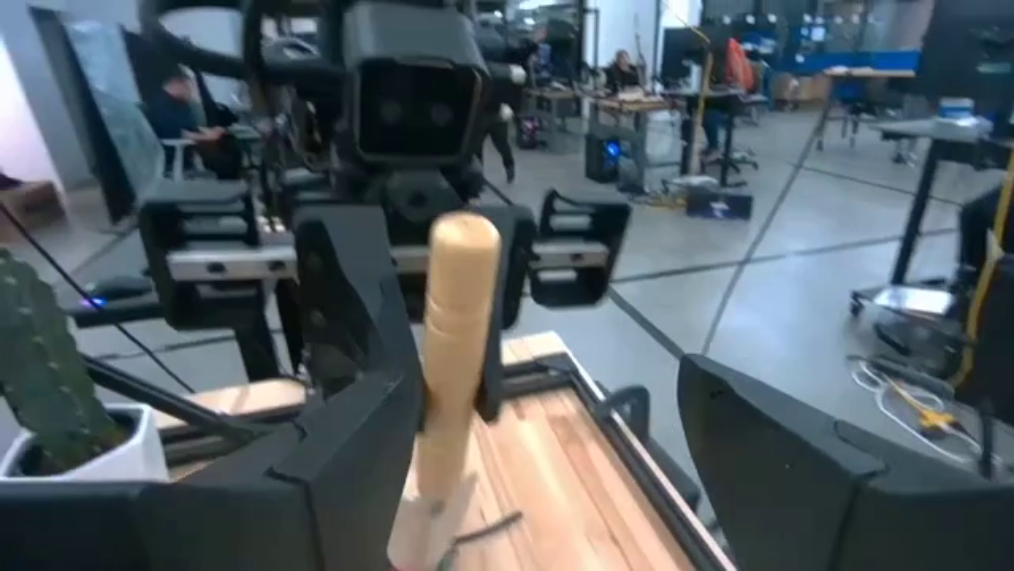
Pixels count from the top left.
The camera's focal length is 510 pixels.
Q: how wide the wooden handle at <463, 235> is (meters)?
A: 0.016 meters
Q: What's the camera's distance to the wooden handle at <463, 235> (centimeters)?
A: 12.1 centimeters
